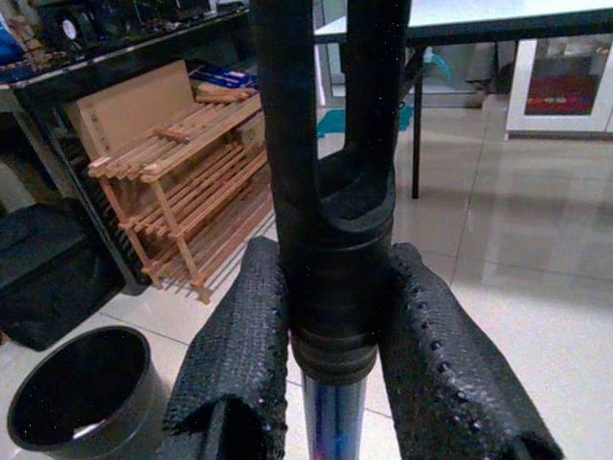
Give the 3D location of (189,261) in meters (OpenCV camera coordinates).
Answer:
(-0.316, 0.106, 1.062)

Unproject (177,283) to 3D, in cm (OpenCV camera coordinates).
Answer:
(-41.2, 19.8, 126.0)

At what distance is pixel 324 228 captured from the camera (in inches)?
2.69

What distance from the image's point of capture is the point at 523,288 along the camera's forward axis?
1.006 metres

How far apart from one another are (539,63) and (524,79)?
6.7cm

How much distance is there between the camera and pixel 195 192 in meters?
1.194

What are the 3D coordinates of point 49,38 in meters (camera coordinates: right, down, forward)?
(-0.871, -0.627, 1.326)

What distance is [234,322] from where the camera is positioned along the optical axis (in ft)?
0.211

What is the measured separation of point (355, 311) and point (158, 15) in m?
1.479

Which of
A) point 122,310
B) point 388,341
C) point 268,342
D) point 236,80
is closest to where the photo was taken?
point 268,342

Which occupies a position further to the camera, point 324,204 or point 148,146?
point 148,146

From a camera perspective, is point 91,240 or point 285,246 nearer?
point 285,246

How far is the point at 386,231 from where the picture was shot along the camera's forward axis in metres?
0.074

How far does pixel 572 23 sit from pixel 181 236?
2.962 feet

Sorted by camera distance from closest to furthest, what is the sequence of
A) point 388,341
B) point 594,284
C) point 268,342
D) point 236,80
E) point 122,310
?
point 268,342, point 388,341, point 594,284, point 122,310, point 236,80

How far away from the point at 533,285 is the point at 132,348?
0.995 m

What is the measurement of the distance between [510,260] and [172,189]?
1033 millimetres

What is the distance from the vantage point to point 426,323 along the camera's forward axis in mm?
68

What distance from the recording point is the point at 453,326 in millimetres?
66

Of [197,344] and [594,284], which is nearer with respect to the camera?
[197,344]

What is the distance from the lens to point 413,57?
79.8 cm

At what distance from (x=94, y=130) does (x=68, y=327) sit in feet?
1.915

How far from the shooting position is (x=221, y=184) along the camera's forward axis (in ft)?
4.040
